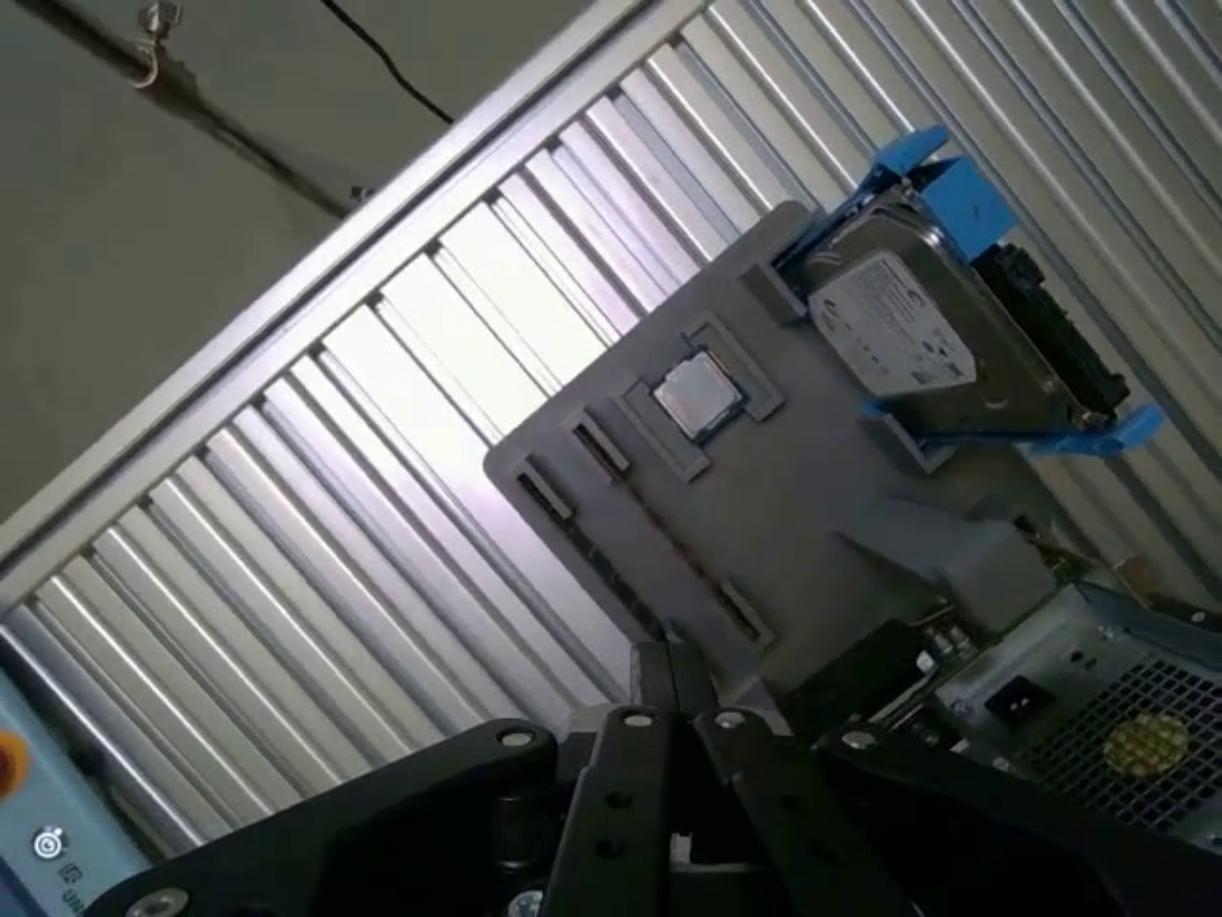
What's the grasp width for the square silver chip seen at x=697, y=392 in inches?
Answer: 1.3 inches
